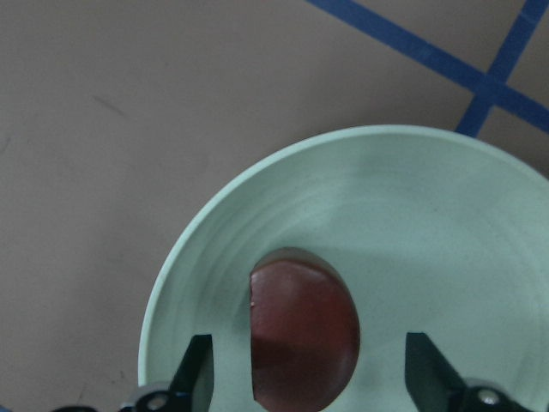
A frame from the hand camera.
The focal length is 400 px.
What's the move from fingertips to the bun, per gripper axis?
Left by 0.1 cm, up by 0.9 cm, back by 0.6 cm.
